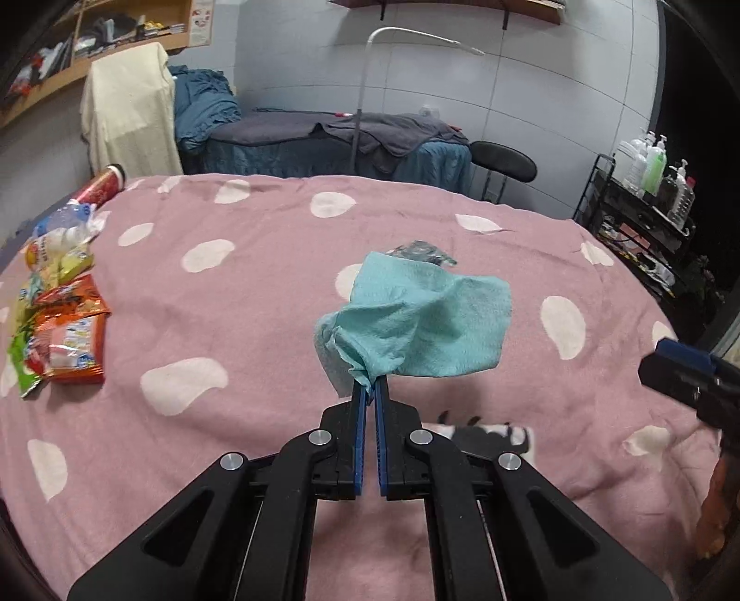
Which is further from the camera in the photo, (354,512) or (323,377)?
(323,377)

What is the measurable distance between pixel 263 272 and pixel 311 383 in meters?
0.143

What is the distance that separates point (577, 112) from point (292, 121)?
4.254ft

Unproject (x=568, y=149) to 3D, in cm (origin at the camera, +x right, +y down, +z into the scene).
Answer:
(85.7, -70.3, 86.8)

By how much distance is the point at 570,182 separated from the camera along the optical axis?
3.103 ft

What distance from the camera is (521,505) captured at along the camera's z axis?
0.047 meters

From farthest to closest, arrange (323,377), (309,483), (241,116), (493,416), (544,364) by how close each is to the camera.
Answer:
(241,116) → (544,364) → (323,377) → (493,416) → (309,483)

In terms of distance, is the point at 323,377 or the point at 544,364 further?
the point at 544,364

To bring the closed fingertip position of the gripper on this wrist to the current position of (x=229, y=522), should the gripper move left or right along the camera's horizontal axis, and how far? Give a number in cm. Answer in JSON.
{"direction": "left", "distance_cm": 3.1}

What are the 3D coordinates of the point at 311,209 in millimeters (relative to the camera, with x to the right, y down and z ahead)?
(-83, -141, 375)

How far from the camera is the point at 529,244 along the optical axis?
0.317 meters

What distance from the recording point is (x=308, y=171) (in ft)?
2.986

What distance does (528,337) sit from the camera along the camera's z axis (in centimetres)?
22.3

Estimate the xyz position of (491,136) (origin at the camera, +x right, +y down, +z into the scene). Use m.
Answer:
(0.562, -0.816, 1.065)

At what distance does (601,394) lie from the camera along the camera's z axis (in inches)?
8.55

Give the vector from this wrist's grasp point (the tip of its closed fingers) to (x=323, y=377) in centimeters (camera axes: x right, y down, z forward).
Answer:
(-3.2, 1.1, 5.7)

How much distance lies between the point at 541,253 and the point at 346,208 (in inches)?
10.38

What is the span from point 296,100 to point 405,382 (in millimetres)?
2150

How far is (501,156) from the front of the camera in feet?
3.309

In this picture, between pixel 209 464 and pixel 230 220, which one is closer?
pixel 209 464

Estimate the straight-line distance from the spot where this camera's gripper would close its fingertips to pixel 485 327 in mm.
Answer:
64

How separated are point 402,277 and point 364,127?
81.7cm

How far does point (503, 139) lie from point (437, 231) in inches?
44.35

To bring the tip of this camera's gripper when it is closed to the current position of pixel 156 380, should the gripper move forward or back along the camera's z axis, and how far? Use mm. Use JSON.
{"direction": "forward", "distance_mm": 24}

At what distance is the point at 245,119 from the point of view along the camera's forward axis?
130.8 cm

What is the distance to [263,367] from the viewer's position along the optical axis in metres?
0.192

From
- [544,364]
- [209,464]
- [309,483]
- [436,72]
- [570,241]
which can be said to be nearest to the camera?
[309,483]
